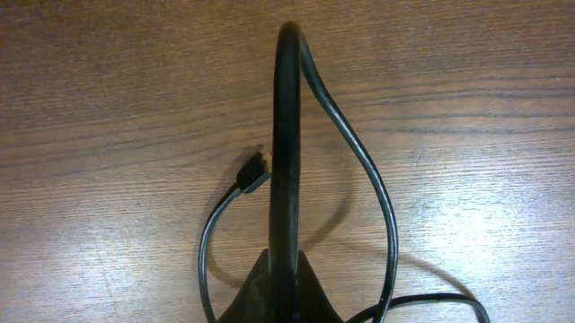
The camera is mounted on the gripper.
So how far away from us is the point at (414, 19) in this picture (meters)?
0.156 meters
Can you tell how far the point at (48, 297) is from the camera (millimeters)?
218 millimeters
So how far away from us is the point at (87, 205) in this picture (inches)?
7.6 inches
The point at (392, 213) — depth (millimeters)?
183 millimeters
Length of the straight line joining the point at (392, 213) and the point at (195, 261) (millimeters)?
139 millimeters
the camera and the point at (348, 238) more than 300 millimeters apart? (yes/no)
no
